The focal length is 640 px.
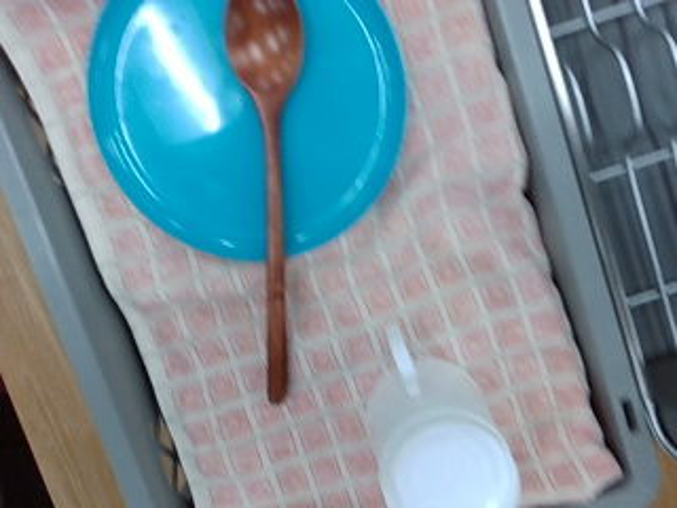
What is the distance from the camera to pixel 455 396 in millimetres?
335

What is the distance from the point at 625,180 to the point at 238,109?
257 millimetres

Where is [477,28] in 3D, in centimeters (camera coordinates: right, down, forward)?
(6.9, -12.1, 35.2)

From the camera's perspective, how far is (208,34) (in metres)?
0.358

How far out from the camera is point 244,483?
0.402 m

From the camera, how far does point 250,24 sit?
13.20 inches

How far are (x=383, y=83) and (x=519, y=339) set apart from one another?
16.7 centimetres

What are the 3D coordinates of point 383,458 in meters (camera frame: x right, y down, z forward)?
(0.017, 0.102, 0.321)

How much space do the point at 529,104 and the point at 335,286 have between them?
14.8cm

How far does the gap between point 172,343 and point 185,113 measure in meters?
0.139

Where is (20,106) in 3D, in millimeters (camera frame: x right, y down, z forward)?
(-188, -83, 372)

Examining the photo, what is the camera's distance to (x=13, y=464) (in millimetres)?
753

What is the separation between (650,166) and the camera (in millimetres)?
432

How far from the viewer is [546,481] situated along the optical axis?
1.245ft

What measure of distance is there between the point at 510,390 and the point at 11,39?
349mm

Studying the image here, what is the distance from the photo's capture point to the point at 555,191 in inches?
13.69

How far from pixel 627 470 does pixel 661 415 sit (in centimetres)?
3.9

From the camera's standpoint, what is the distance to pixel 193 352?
1.308ft

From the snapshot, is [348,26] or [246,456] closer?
[348,26]
